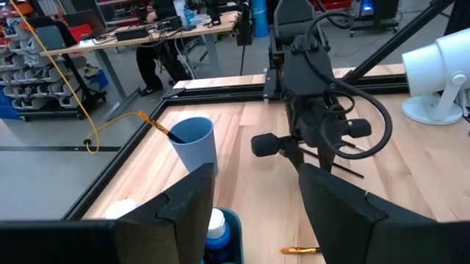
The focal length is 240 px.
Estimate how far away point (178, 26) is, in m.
1.982
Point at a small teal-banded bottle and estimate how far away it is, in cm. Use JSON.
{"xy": [219, 250], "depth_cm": 27.8}
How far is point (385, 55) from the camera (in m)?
0.537
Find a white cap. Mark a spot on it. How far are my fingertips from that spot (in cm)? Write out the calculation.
Where the fingertips would meet: at (258, 175), depth ≈ 11.0 cm
White cap: at (216, 231), depth ≈ 26.2 cm
Forward = object depth - fingertip depth = 26.2 - 11.0 = 15.2 cm
Right of the fingertips ≈ -3.3 cm
Down from the fingertips ≈ 8.9 cm
Total distance = √(forward² + right² + down²) = √(15.2² + (-3.3)² + 8.9²) = 17.9 cm
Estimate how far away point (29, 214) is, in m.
1.654
